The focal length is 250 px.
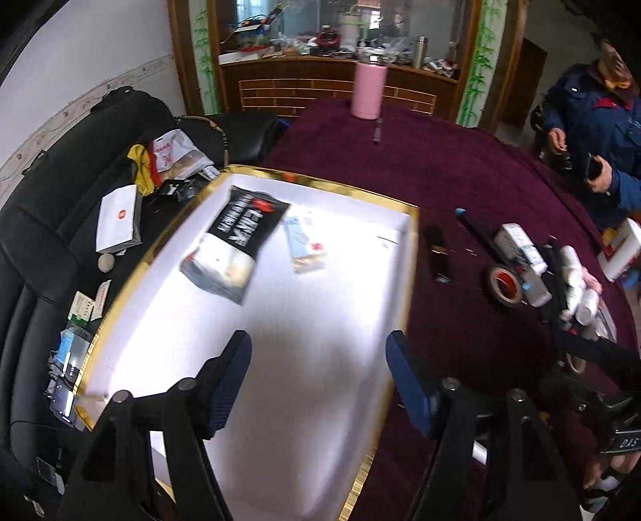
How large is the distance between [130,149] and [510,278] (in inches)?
48.26

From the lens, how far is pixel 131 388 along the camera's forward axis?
0.158 m

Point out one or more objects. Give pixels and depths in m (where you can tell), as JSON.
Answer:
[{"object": "small pale box", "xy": [305, 245], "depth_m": 0.253}, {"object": "black snack packet", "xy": [240, 237], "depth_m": 0.230}, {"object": "cluttered black sofa", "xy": [48, 225]}, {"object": "pink bottle", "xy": [369, 90], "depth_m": 0.435}]

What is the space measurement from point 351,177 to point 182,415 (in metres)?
0.357

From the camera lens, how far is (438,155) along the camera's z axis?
427mm

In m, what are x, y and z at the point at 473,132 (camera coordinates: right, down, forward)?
(0.454, -0.403, 0.539)

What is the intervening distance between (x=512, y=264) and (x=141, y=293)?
442 millimetres

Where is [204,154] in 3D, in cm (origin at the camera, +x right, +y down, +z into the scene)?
(-49.0, -48.6, 88.5)

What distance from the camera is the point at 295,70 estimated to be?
865mm

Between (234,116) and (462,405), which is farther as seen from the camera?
(234,116)

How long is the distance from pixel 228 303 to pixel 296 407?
0.112 metres

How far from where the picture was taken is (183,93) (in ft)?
3.294

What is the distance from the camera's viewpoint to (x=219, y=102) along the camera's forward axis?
1081 mm

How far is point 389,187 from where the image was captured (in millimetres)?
344

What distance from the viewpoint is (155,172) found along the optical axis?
78.9 cm

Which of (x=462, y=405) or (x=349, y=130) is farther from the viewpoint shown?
(x=349, y=130)

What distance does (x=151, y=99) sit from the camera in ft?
2.555

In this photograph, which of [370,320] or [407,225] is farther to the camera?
[407,225]
